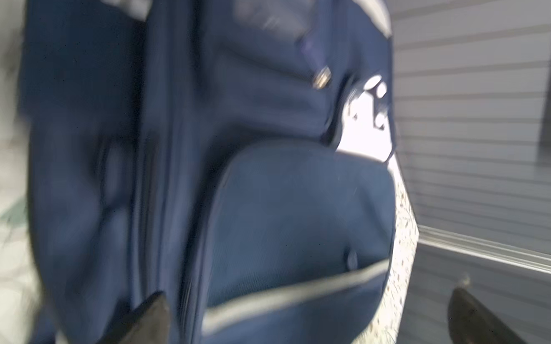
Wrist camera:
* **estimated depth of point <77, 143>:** 15.6cm
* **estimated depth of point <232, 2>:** 18.4cm
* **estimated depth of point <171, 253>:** 16.6cm
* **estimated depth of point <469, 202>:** 68.0cm
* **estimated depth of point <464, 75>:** 43.8cm
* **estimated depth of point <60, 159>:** 15.3cm
